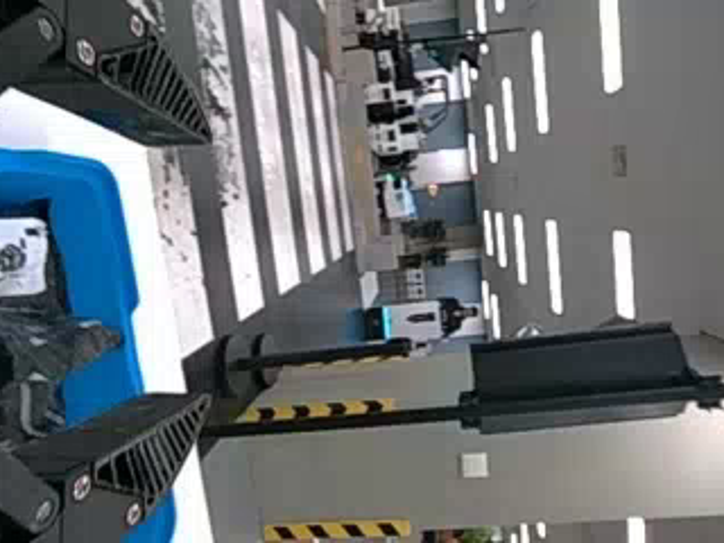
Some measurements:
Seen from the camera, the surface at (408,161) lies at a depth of 10.3 metres.
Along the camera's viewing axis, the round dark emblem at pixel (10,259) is 0.3 metres out.
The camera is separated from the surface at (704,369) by 2.4 metres.
